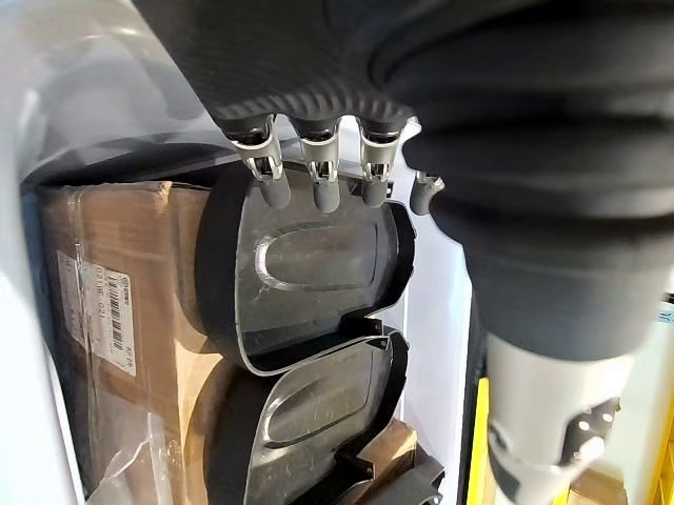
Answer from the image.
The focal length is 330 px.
distance camera pixel [340, 484]
[1] 32.0 centimetres
[2] 54.4 centimetres
Answer: 1
What's the camera depth reading for pixel [228, 425]?
[1] 47.2 centimetres
[2] 22.9 centimetres
[3] 97.3 centimetres
Answer: 2
I want to know how far pixel [319, 471] is from the camera.
[1] 53.6 centimetres
[2] 33.0 centimetres
Answer: 2
Depth-wise, pixel [467, 138] or pixel [66, 287]: which comes first?
[1] pixel [467, 138]
[2] pixel [66, 287]
Answer: 1
i need the depth for pixel [268, 391]
[1] 15.4 centimetres
[2] 22.9 centimetres
Answer: 2
Find the depth of pixel [643, 146].
[1] 2.5 centimetres
[2] 4.2 centimetres
[3] 1.5 centimetres
[4] 7.1 centimetres
Answer: 2
